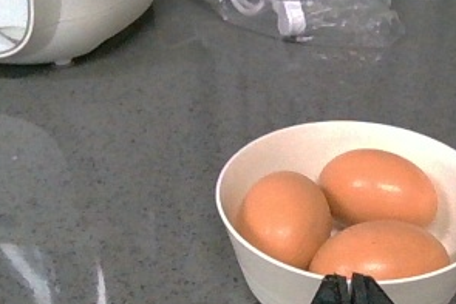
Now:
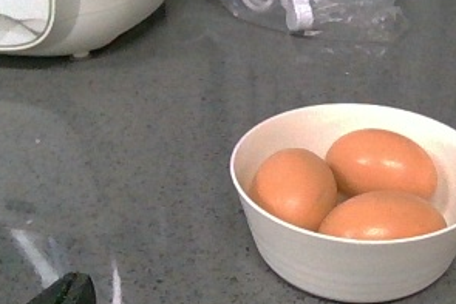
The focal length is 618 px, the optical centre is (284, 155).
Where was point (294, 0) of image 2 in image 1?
[286, 4]
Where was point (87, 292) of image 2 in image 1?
on the gripper
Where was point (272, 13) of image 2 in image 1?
[263, 17]
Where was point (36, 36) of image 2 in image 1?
[14, 44]
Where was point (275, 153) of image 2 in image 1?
[264, 177]
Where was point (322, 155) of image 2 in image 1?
[314, 177]
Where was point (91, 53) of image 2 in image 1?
[74, 60]
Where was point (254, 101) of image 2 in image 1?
[243, 112]
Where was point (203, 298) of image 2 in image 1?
out of view
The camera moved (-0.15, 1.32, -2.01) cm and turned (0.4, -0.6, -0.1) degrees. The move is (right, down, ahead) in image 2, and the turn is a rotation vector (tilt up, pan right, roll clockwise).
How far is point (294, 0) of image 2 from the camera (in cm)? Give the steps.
Match in image 1: (286, 4)
Lens distortion: small
Without the rotation = (286, 4) rotated by (-0.4, 0.6, 0.1) degrees = (293, 9)
Parallax in y = 9 − 0 = 9 px, too small to triangulate
Depth ≈ 56.4 cm
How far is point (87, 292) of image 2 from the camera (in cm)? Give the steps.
Match in image 1: it moves with the camera, so can't triangulate
Depth ≈ 10.2 cm
